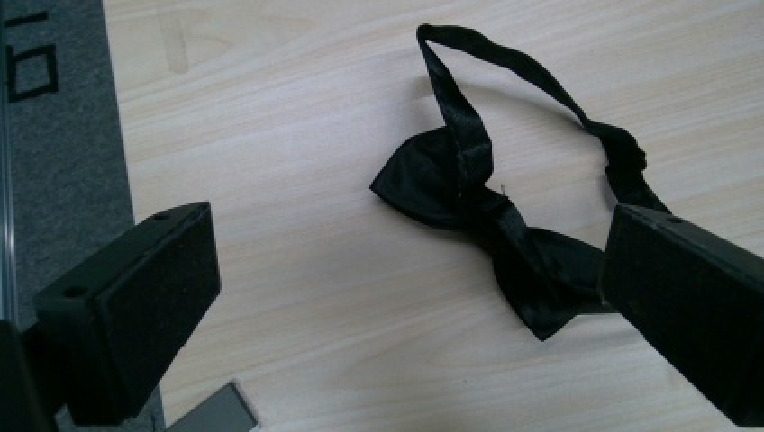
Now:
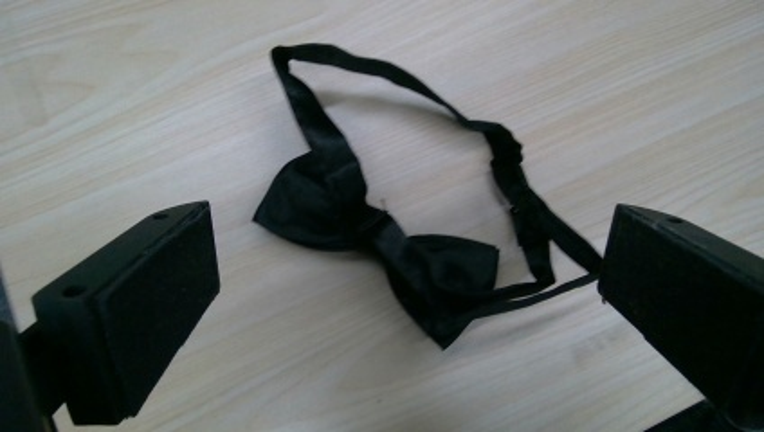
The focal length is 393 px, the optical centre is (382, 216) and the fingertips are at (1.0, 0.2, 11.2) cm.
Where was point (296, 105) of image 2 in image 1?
[436, 82]
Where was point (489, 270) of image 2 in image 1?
[593, 271]
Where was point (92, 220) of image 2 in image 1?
[217, 165]
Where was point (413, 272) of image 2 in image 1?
[532, 257]
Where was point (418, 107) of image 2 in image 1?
[537, 103]
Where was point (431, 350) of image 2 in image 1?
[524, 340]
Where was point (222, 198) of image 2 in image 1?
[338, 163]
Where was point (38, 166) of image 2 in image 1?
[174, 110]
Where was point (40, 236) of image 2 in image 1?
[167, 174]
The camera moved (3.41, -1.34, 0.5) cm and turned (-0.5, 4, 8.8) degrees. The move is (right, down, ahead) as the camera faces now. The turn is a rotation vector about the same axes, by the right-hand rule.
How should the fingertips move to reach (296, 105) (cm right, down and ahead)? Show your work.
Same point in image 1: (436, 82)
Lens distortion: small
Without the rotation = (436, 82) rotated by (0.5, -4, -8.8) degrees = (387, 74)
Parallax in x = 387 - 296 = 91 px
Pixels from centre = 387 - 382 = 5 px
Depth = (focal length * move right - pixels from centre * move ahead) / parallax = (393 * 3.41 - 5 * 0.5) / 91 = (1340.13 - 2.5) / 91 = 1337.63 / 91 = 14.7 cm
Right of the camera = (x - centre x) * depth / focal length = (296 - 382) * 14.7 / 393 = -3.2 cm
Down from the camera = (y - centre y) * depth / focal length = (105 - 216) * 14.7 / 393 = -4.2 cm
From the fingertips = (right, down, depth) - fingertips = (-3.2, -4.2, 14.7) - (1.0, 0.2, 11.2) = (-4.2, -4.4, 3.5) cm
Between the fingers? no
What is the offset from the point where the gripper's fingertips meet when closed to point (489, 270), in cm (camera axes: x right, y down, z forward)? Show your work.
Same point in image 1: (593, 271)
Lens distortion: small
Without the rotation = (593, 271) rotated by (0.5, -4, -8.8) degrees = (564, 236)
Parallax in x = 564 - 489 = 75 px
Pixels from centre = 564 - 382 = 182 px
Depth = (focal length * move right - pixels from centre * move ahead) / parallax = (393 * 3.41 - 182 * 0.5) / 75 = (1340.13 - 91) / 75 = 1249.13 / 75 = 16.7 cm
Right of the camera = (x - centre x) * depth / focal length = (489 - 382) * 16.7 / 393 = 4.5 cm
Down from the camera = (y - centre y) * depth / focal length = (270 - 216) * 16.7 / 393 = 2.3 cm
From the fingertips = (right, down, depth) - fingertips = (4.5, 2.3, 16.7) - (1.0, 0.2, 11.2) = (3.5, 2.1, 5.5) cm
Between the fingers? no
